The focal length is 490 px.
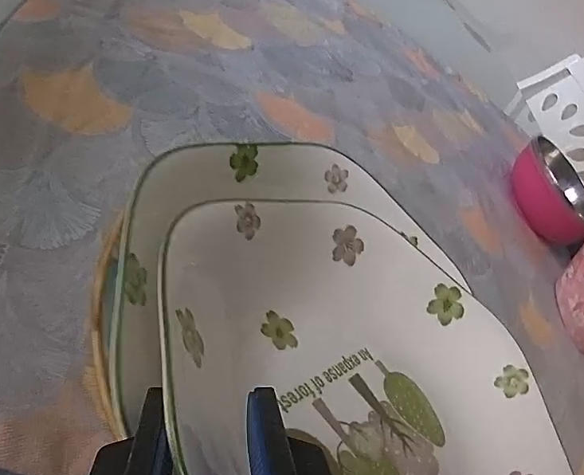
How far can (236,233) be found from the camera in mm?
171

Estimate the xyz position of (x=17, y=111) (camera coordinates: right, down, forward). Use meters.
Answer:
(-0.122, -0.060, 0.193)

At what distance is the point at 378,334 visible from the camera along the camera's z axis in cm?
20.1

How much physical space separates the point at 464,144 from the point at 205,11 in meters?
0.292

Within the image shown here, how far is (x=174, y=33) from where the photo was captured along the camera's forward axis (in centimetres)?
29.4

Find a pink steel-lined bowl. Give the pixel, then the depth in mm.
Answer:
[552, 194], 437 mm

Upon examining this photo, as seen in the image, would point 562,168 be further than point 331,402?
Yes

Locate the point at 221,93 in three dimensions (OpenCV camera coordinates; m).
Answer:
(-0.040, -0.087, 0.284)

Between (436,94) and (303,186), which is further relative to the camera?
(436,94)

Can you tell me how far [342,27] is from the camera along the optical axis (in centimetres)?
47.0

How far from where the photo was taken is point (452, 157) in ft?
1.459

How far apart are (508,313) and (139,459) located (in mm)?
343

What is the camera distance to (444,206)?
0.379 m

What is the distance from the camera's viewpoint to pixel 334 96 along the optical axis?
0.364 m

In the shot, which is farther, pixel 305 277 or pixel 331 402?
pixel 305 277

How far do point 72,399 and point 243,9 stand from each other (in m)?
0.328

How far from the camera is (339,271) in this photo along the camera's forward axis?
204mm

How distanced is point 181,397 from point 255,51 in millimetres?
287
